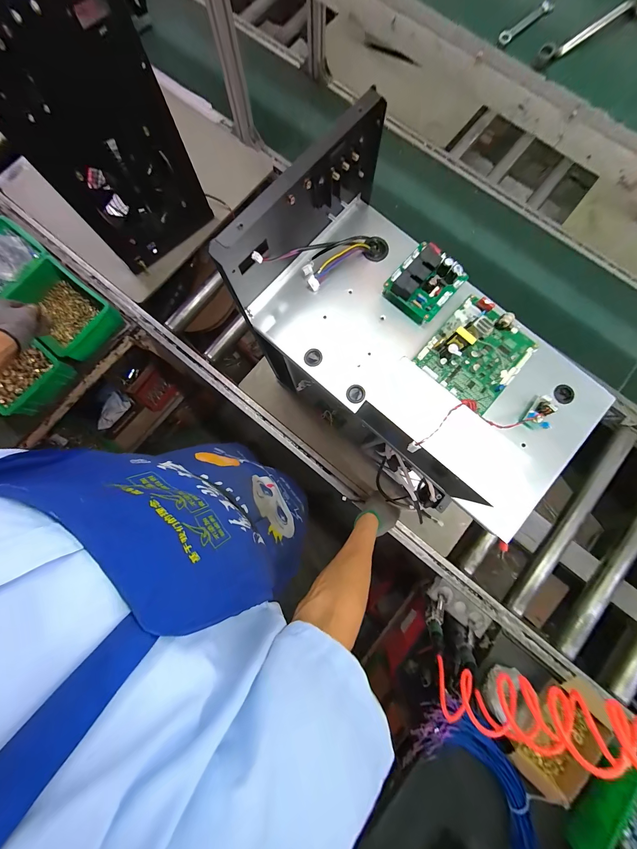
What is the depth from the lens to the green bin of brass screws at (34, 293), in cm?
75.1
